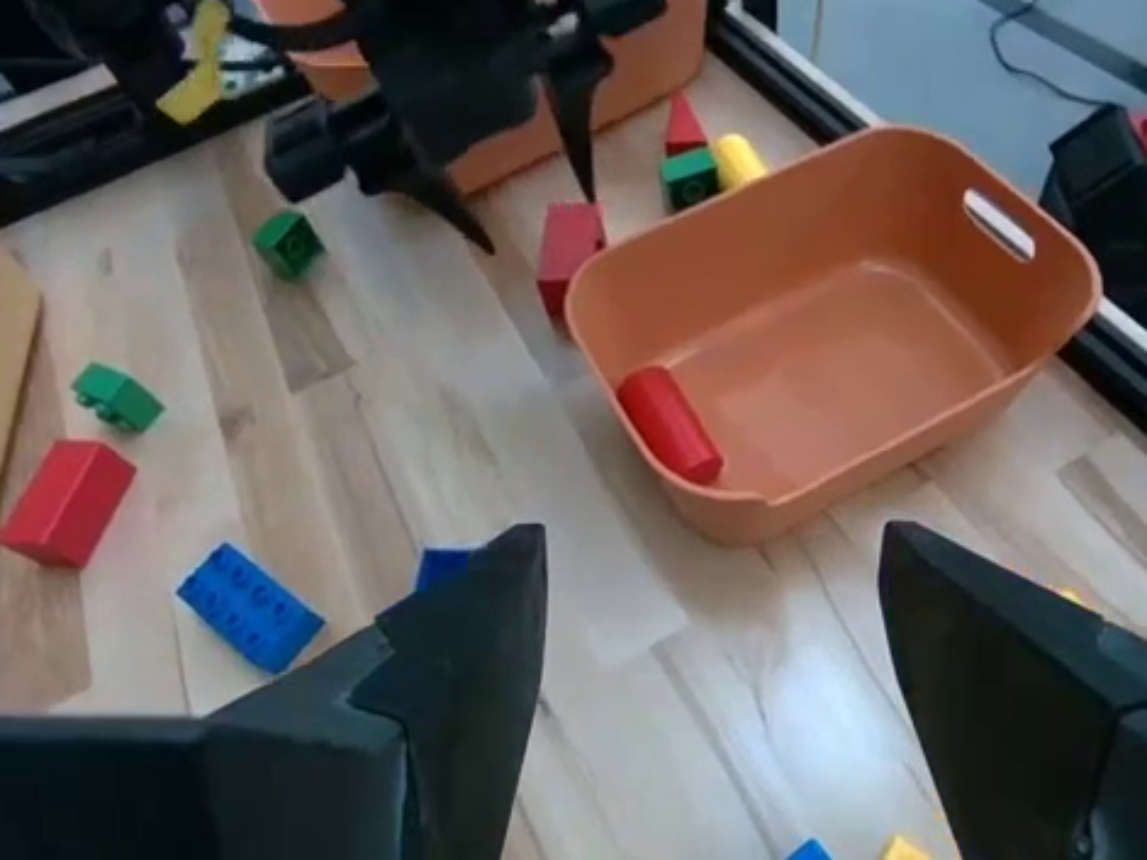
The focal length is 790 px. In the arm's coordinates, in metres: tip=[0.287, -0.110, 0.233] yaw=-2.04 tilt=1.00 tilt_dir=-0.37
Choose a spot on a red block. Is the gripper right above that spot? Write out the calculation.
Red block: at (668, 427)
Where the gripper would land: (755, 841)
Gap right in the image ≈ -0.025 m
Gap up in the image ≈ 0.169 m
Image right, in the arm's axes = (cos(yaw), sin(yaw)) = (cos(-2.04), sin(-2.04)) = (-0.452, -0.892)
Image up, in the arm's axes = (-sin(yaw), cos(yaw)) = (0.892, -0.452)
Move = gap right · image right + gap up · image up = -0.025 · (-0.452, -0.892) + 0.169 · (0.892, -0.452) = (0.162, -0.054) m
Goal = tip + move = (0.287, -0.110) + (0.162, -0.054) = (0.449, -0.164) m
Length of the move = √(0.162² + (-0.054)²) = 0.171 m
Lined up (within 0.02 m)? 0.171 ≥ 0.02, so no
